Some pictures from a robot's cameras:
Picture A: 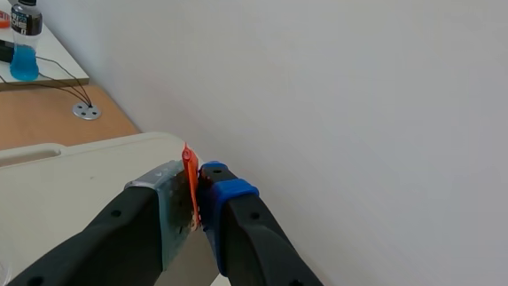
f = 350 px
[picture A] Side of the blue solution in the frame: left.
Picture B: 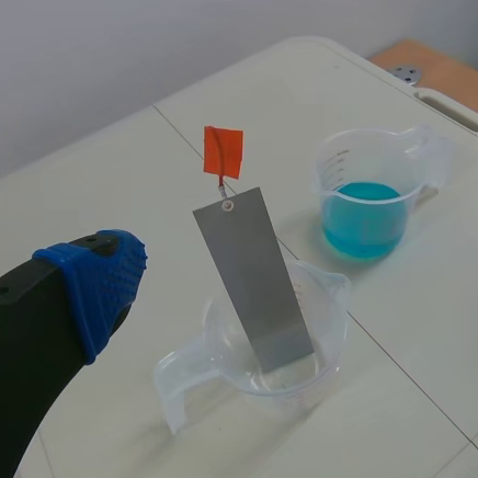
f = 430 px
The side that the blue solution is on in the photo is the right.
